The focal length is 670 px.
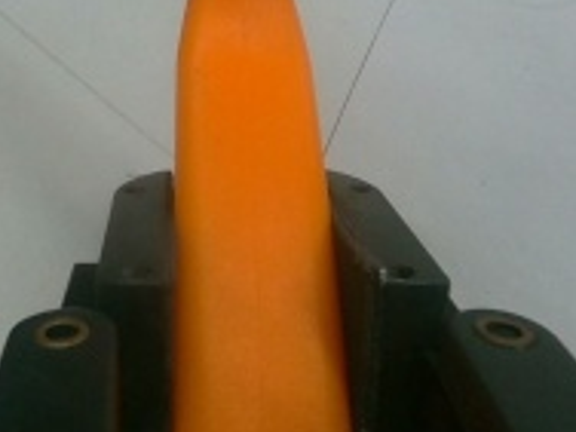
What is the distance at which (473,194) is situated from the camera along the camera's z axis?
21.6 cm

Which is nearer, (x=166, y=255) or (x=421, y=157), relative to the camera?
(x=166, y=255)

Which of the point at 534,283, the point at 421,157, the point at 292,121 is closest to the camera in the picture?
the point at 292,121

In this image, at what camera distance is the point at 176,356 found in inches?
3.26

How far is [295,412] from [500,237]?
0.143 metres

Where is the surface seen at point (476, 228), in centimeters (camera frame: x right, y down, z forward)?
(5.5, 0.3, 21.0)

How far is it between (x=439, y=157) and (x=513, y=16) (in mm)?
74

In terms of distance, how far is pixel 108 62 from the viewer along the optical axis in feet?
0.785

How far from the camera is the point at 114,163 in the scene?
21.5 cm

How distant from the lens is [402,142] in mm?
225

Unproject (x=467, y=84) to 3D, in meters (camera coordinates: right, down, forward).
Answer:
(0.060, -0.046, 0.240)

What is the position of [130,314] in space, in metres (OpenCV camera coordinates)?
(-0.018, 0.011, 0.075)

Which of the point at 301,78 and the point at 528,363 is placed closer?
the point at 528,363

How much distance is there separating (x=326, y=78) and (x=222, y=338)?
169mm

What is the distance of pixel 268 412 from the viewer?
0.080 m

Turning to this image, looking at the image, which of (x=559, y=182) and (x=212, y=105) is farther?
(x=559, y=182)

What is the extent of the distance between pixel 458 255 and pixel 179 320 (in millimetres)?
135

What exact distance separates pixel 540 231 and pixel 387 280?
0.146 metres

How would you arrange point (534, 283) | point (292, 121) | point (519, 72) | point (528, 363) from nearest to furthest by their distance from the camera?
point (528, 363) < point (292, 121) < point (534, 283) < point (519, 72)

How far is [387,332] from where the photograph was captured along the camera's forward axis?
0.259 feet

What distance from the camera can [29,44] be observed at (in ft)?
0.797

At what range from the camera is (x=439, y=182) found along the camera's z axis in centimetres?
21.7

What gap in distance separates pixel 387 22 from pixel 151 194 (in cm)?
17.7
